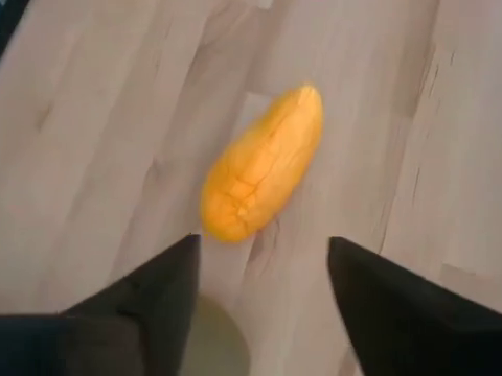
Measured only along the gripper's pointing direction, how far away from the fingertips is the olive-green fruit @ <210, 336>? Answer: 3.5 inches.
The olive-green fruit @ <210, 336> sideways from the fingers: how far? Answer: 1.2 inches to the left.
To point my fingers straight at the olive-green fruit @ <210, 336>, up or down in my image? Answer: Down.
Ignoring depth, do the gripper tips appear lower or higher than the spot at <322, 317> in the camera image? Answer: Higher.
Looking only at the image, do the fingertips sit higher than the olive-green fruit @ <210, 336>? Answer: Yes.
